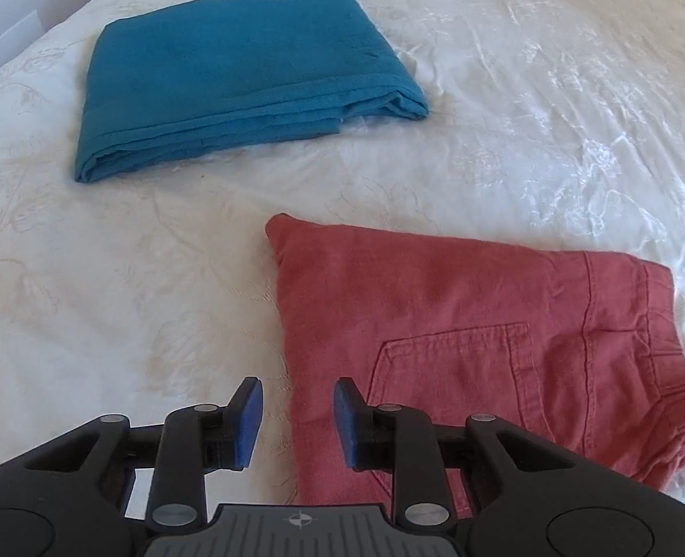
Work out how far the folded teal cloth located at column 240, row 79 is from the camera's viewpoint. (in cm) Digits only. 35.0
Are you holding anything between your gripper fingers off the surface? No, your gripper isn't holding anything.
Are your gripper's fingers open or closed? Open
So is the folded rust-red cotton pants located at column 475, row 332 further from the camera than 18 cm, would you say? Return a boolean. true
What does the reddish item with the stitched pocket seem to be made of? Woven fabric, perhaps cotton
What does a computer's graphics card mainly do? It processes and renders images for display on a screen.
